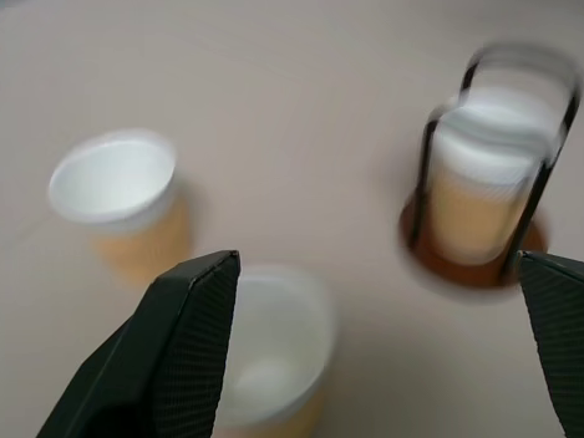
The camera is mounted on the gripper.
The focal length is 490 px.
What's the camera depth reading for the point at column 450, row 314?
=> 29.8 cm
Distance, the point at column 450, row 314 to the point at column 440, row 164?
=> 9.5 cm
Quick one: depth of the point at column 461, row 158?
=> 25.9 cm
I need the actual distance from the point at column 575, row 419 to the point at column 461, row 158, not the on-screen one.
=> 19.9 cm
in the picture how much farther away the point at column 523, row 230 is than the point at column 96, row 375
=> 22.4 cm
